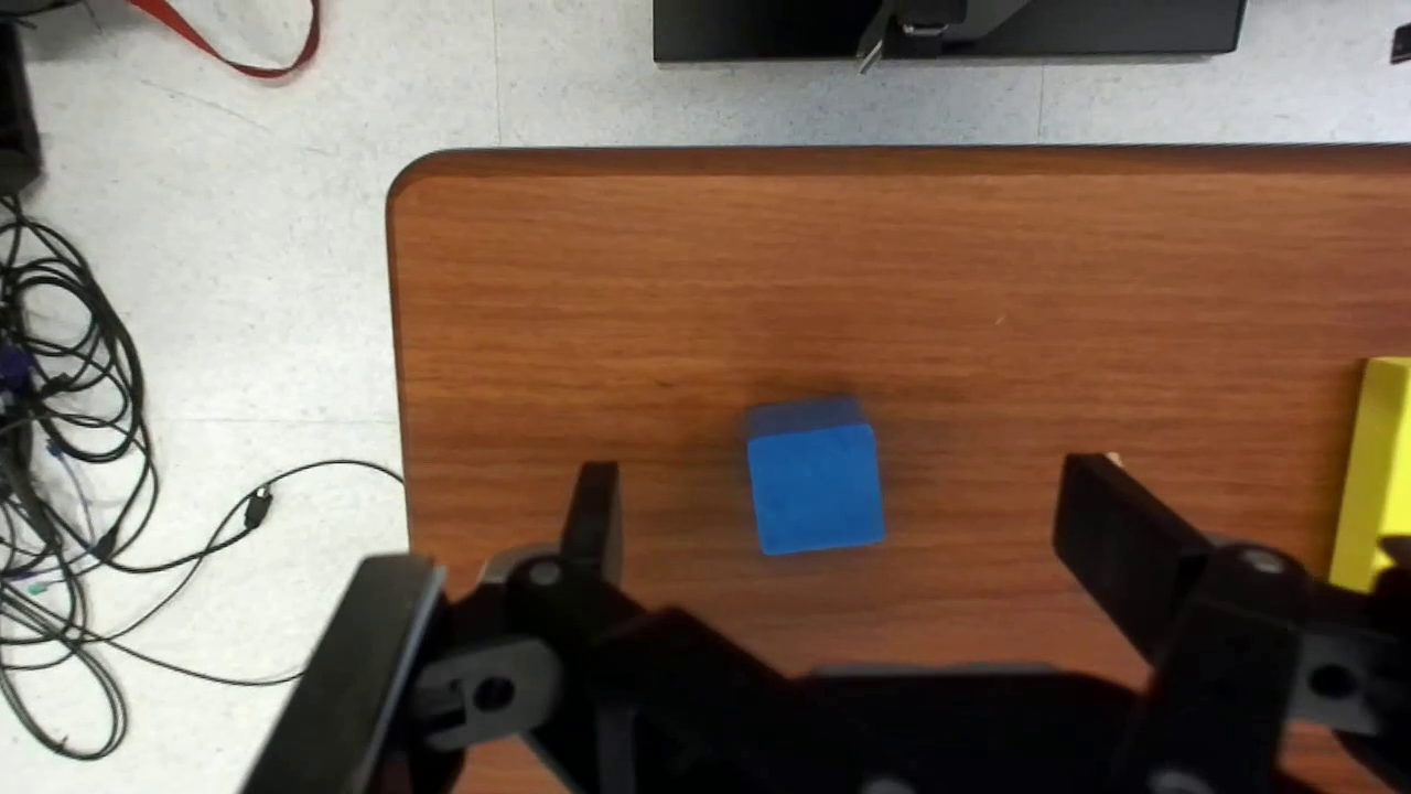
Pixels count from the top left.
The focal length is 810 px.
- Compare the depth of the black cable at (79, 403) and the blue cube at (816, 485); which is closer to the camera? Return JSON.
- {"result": "blue cube"}
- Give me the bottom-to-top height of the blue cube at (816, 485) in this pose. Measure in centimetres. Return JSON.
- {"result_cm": 5}
